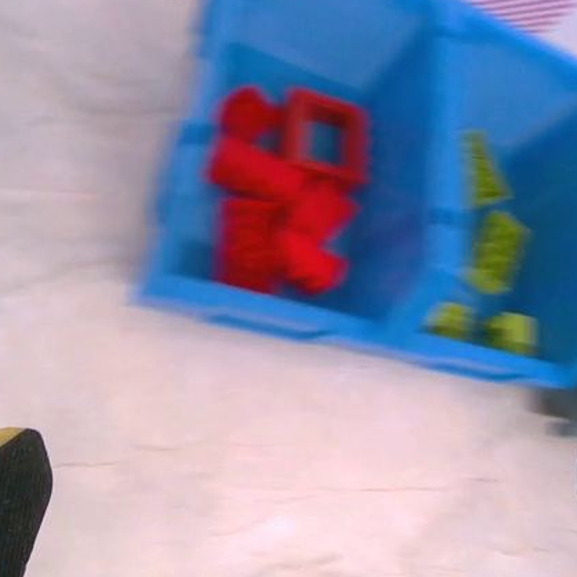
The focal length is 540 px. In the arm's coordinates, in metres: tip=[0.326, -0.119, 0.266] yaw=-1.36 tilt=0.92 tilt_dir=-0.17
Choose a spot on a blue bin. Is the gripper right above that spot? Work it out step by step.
Blue bin: pixel (304, 11)
Where the gripper would land: (119, 462)
Offset right in the image ≈ 0.081 m
Offset up in the image ≈ 0.294 m
Image right, in the arm's axes = (cos(yaw), sin(yaw)) = (cos(-1.36), sin(-1.36)) = (0.209, -0.978)
Image up, in the arm's axes = (-sin(yaw), cos(yaw)) = (0.978, 0.209)
Move = offset right × image right + offset up × image up = 0.081 × (0.209, -0.978) + 0.294 × (0.978, 0.209) = (0.304, -0.018) m
Target = tip + move = (0.326, -0.119) + (0.304, -0.018) = (0.630, -0.137) m
Length of the move = √(0.304² + (-0.018)²) = 0.305 m
Lined up (within 0.02 m)? 0.305 ≥ 0.02, so no
